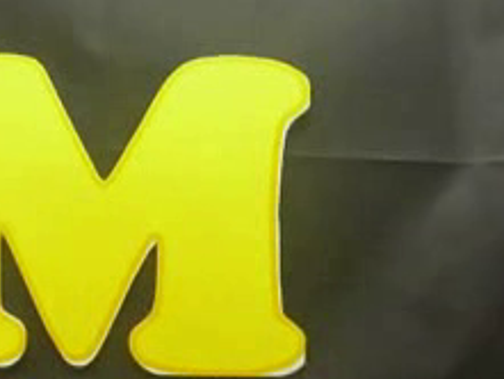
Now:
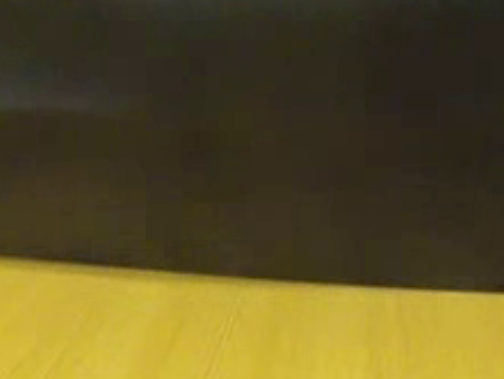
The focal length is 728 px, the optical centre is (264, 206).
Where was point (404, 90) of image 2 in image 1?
out of view
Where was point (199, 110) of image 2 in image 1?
out of view
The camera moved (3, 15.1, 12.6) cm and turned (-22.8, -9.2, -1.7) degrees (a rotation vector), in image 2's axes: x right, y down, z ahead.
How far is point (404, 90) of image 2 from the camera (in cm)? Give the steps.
In image 1: out of view, so can't triangulate
Depth by eye ≈ 56.7 cm
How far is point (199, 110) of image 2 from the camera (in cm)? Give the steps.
In image 1: out of view, so can't triangulate
Depth by eye ≈ 59.2 cm
